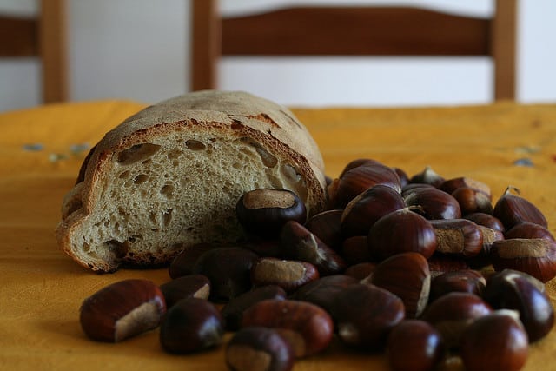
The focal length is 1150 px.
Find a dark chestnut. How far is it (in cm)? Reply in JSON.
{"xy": [122, 310], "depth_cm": 44.7}
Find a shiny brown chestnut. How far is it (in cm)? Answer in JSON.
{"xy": [294, 323], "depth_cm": 42.2}
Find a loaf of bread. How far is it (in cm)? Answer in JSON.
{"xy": [183, 179], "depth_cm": 55.2}
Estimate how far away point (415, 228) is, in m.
0.472
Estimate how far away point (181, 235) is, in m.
0.558
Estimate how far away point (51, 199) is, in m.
0.685
